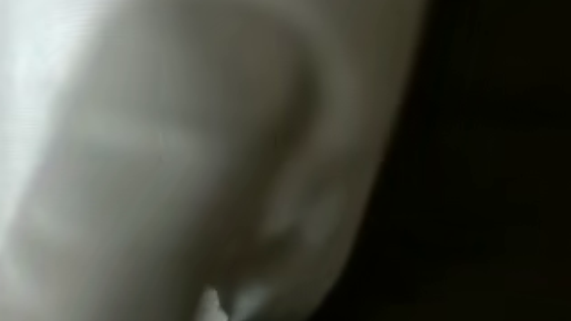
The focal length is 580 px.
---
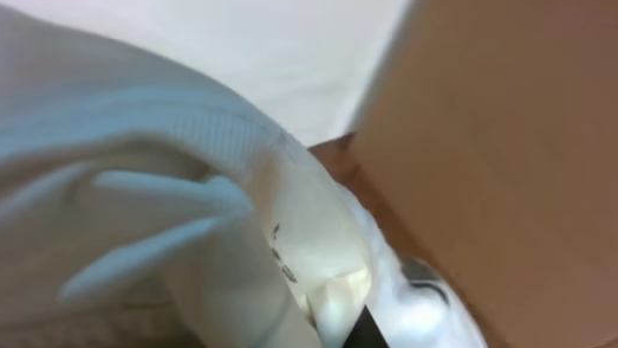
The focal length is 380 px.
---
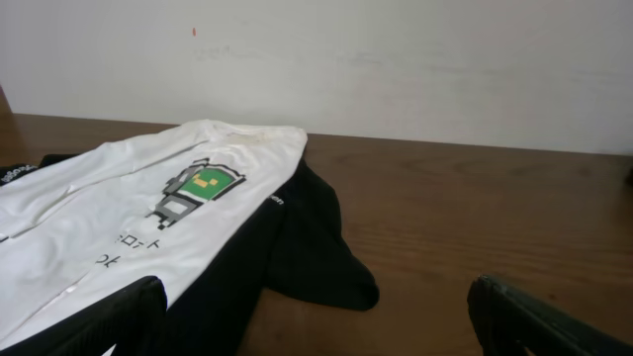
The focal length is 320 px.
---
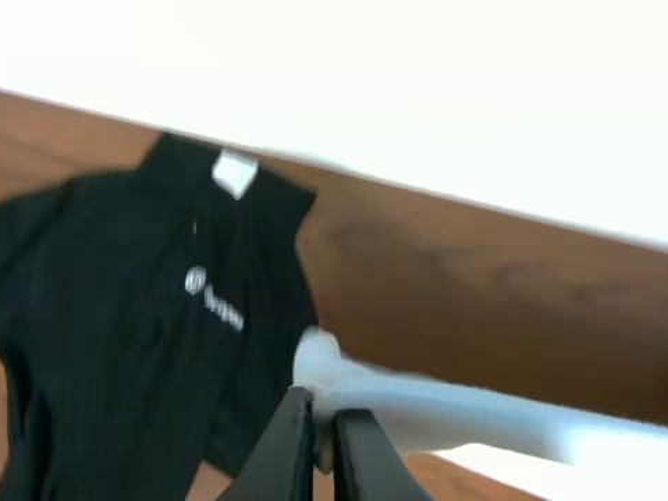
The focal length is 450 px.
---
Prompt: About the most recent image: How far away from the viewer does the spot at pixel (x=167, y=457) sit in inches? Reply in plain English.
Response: The z-distance from the camera to the spot at pixel (x=167, y=457) is 15.4 in.

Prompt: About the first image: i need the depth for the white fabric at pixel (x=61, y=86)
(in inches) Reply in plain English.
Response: Measured from the camera, the white fabric at pixel (x=61, y=86) is 4.1 in away.

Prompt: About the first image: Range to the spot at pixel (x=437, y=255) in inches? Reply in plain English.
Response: The camera sees the spot at pixel (x=437, y=255) at a depth of 3.3 in.

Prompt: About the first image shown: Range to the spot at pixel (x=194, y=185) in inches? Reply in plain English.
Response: The z-distance from the camera to the spot at pixel (x=194, y=185) is 3.8 in.

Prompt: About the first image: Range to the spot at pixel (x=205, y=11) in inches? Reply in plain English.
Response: The distance between the camera and the spot at pixel (x=205, y=11) comes out to 3.5 in.

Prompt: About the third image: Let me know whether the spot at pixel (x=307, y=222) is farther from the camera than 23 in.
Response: nope

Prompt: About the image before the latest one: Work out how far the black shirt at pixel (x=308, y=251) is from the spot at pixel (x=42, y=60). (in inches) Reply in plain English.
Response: The vector from the black shirt at pixel (x=308, y=251) to the spot at pixel (x=42, y=60) has a length of 23.0 in.

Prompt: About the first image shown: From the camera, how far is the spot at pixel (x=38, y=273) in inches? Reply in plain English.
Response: The distance between the lens and the spot at pixel (x=38, y=273) is 4.8 in.

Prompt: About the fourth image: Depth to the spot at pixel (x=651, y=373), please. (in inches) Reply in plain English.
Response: The depth of the spot at pixel (x=651, y=373) is 21.2 in.

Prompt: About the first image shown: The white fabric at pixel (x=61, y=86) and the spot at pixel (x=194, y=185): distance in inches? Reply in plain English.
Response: Straight-line distance, the white fabric at pixel (x=61, y=86) to the spot at pixel (x=194, y=185): 1.3 in.

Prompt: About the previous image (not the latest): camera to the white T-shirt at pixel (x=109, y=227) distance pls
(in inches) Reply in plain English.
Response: The white T-shirt at pixel (x=109, y=227) lies at roughly 13.0 in from the camera.

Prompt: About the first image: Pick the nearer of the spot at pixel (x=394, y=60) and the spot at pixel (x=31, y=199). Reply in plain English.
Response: Between the spot at pixel (x=394, y=60) and the spot at pixel (x=31, y=199), the one that comes first in depth is the spot at pixel (x=394, y=60).

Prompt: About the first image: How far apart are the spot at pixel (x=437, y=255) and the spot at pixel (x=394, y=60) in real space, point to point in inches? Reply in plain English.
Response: The estimated distance from the spot at pixel (x=394, y=60) to the spot at pixel (x=437, y=255) is 1.1 in.

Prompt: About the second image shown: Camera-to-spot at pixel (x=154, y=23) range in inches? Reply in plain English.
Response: As far as I can tell, the spot at pixel (x=154, y=23) is 12.3 in from the camera.

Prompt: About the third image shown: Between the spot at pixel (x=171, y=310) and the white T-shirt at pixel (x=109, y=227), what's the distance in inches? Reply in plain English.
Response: Between the spot at pixel (x=171, y=310) and the white T-shirt at pixel (x=109, y=227), the distance is 5.4 in.

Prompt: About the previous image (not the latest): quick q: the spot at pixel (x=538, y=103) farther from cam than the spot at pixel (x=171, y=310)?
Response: yep

